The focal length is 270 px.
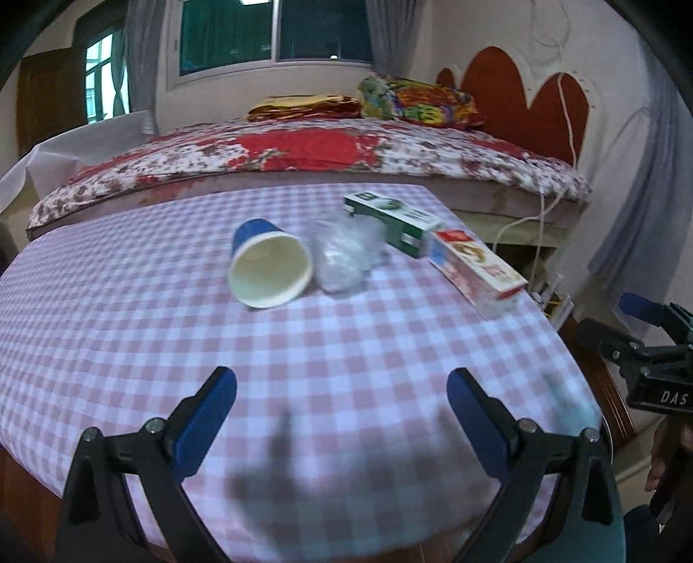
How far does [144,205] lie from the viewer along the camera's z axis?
1.522 ft

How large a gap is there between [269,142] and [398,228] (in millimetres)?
387

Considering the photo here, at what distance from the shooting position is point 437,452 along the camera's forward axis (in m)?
0.139

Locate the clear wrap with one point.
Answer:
(342, 256)

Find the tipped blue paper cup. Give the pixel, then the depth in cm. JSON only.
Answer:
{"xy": [270, 269], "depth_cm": 22.3}

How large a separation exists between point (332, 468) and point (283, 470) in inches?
1.19

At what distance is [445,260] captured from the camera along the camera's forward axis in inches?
10.43

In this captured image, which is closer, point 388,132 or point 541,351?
point 541,351

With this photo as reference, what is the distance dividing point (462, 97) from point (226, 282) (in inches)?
59.92

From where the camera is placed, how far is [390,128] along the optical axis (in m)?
0.746

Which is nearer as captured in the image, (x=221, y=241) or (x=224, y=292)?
(x=224, y=292)

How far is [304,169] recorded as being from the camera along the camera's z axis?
1.603 ft

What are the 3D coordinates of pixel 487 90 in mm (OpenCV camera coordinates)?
(780, -1076, 910)

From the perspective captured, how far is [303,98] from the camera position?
3.119ft

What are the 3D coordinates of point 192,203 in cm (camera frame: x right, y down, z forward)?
(-28.2, -17.8, 43.4)

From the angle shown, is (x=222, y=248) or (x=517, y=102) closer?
(x=222, y=248)

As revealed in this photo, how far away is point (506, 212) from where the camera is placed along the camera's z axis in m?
0.619

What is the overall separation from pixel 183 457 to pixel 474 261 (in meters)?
0.266

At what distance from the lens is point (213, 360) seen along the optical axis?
19.1 centimetres
